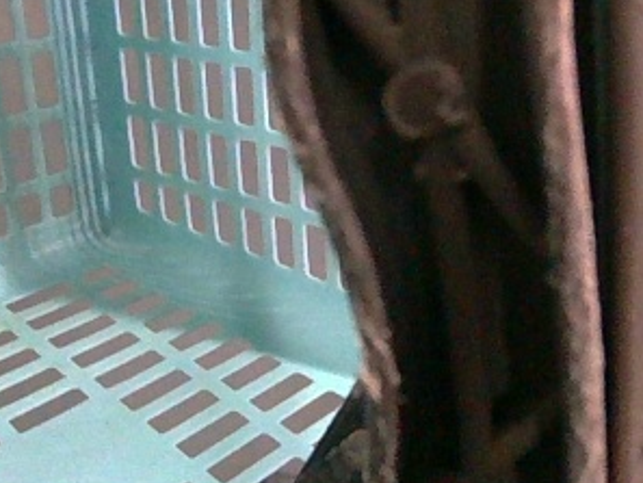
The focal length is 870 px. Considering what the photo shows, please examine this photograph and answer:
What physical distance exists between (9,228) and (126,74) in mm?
73

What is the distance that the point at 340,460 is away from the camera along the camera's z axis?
87 mm

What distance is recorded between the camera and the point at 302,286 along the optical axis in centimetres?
32.1

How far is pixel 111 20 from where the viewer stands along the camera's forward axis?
13.11 inches

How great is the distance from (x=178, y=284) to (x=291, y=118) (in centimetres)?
28.2

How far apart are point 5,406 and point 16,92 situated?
114mm

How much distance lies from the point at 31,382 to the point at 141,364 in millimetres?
36

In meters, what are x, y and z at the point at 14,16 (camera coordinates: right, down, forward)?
(-0.111, -0.082, 0.321)

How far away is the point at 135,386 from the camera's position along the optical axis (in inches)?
11.98

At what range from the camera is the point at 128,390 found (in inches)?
11.90

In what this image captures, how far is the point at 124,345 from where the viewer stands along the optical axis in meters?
0.325

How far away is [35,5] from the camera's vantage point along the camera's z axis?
0.324 meters

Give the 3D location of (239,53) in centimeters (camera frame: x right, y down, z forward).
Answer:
(-2.9, -6.7, 30.6)

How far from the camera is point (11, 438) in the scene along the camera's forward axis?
0.284m

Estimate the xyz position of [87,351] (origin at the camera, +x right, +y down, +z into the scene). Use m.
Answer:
(-0.082, 0.039, 0.322)

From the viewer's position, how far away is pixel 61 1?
330mm
